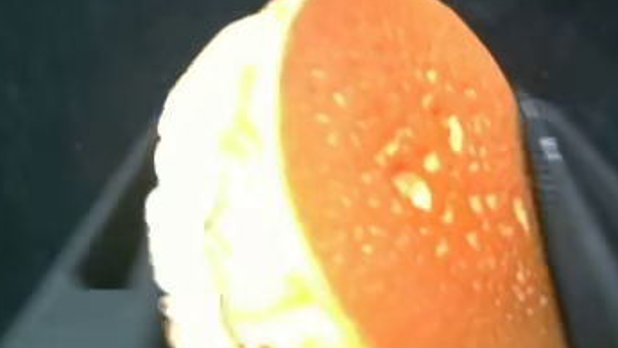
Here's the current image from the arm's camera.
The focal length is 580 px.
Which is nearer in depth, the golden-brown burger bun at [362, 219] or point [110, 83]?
golden-brown burger bun at [362, 219]

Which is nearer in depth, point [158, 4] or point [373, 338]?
point [373, 338]

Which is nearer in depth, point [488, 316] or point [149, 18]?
point [488, 316]

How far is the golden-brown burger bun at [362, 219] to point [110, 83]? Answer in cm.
9.0

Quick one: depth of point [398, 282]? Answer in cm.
7.1

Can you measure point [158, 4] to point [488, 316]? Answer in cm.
10.4

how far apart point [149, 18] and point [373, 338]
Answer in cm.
10.3

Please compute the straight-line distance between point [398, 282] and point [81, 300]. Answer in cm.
4.1

